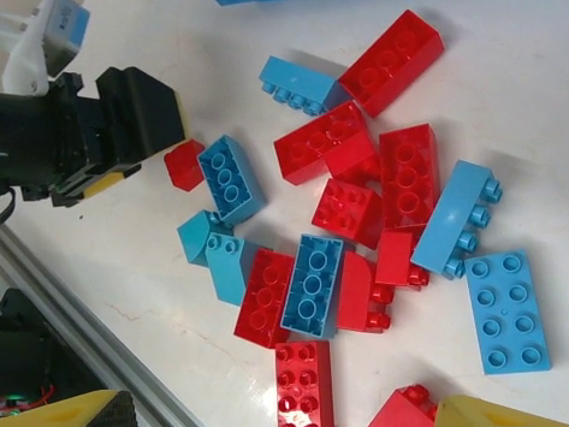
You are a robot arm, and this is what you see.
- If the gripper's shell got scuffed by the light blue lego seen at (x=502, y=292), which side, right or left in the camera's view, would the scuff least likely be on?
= left
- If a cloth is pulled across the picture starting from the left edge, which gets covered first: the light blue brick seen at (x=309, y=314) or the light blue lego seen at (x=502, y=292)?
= the light blue brick
